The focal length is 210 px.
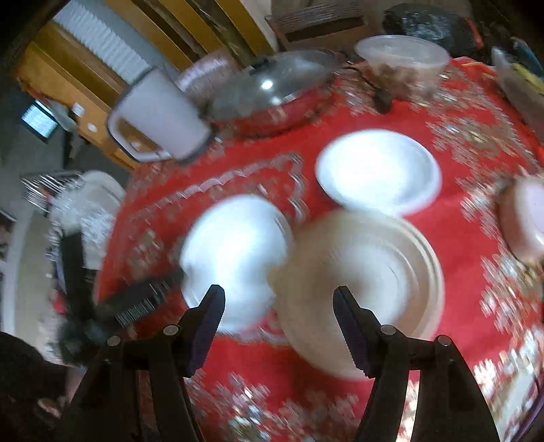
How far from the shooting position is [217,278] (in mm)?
245

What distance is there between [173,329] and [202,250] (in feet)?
0.593

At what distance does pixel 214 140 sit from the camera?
0.463m

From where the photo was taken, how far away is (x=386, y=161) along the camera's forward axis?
0.218 meters

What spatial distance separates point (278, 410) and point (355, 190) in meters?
0.273

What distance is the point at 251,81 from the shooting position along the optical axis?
1.321 feet

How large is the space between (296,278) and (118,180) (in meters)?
1.537

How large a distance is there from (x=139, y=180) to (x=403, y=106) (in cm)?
77.7

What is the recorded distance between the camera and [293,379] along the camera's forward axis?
0.178 metres

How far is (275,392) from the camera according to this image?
0.582ft

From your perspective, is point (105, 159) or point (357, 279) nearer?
point (357, 279)

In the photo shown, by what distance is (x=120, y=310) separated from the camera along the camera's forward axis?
127mm

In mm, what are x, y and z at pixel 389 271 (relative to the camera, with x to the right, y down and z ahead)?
(113, 47, 174)

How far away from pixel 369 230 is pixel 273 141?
0.807ft

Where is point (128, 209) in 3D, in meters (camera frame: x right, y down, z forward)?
(-0.476, -0.046, 0.577)

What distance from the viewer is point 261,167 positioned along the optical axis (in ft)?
1.111

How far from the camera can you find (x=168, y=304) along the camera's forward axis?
1.014 ft

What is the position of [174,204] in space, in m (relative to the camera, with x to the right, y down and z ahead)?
(-0.212, -0.037, 0.421)

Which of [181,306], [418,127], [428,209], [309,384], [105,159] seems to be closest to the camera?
[309,384]

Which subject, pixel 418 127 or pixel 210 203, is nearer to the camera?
pixel 418 127

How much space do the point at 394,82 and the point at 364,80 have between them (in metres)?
0.073

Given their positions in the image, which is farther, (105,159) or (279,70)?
(105,159)

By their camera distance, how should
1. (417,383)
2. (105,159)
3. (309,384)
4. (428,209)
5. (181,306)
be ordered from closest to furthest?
(417,383) → (309,384) → (428,209) → (181,306) → (105,159)
